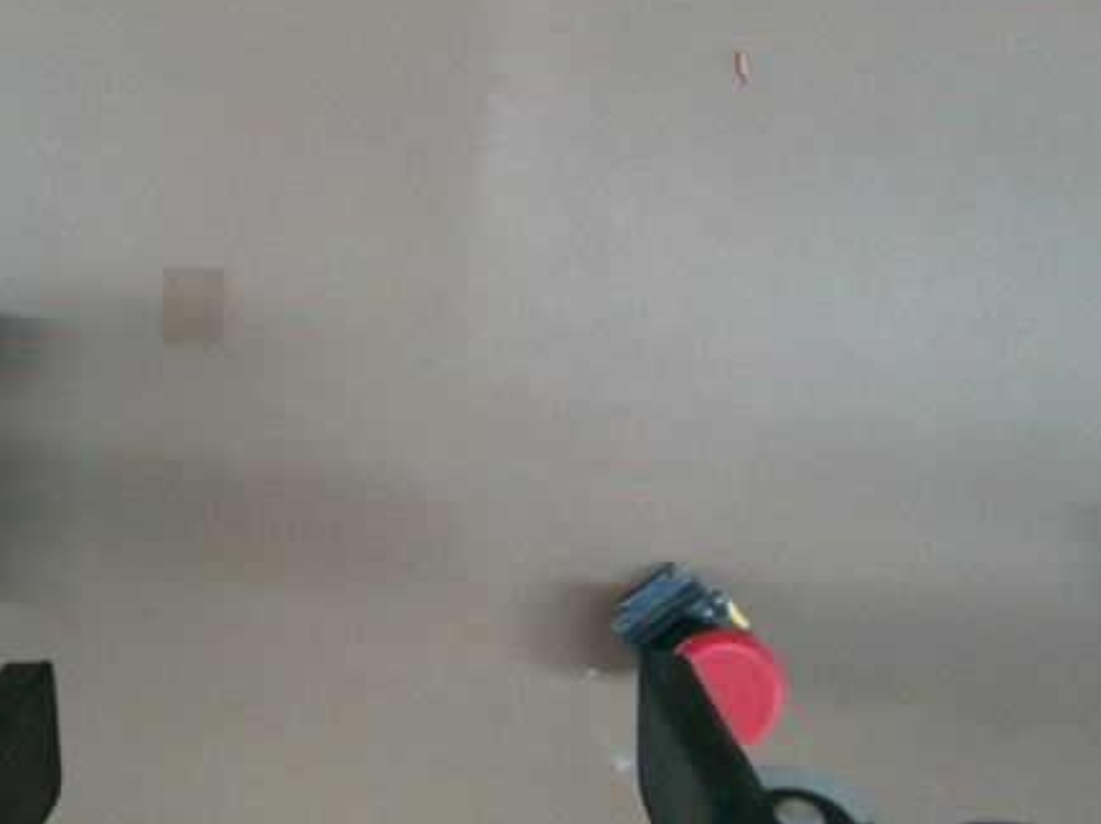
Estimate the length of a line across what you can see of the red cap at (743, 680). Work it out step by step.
Physical size ~ 3.5 cm
Edges: (712, 632), (772, 723)
Size in the image = sqrt((772 - 712)**2 + (723 - 632)**2) = 109 px
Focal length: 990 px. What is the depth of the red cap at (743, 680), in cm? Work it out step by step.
Distance = focal length * physical size / size in the image = 990 * 3.5 / 109 = 31.8 cm
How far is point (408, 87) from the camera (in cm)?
38.0
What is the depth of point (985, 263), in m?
0.385
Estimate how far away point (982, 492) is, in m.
0.389
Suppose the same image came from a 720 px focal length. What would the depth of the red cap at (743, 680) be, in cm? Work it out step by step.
Distance = focal length * physical size / size in the image = 720 * 3.5 / 109 = 23.1 cm
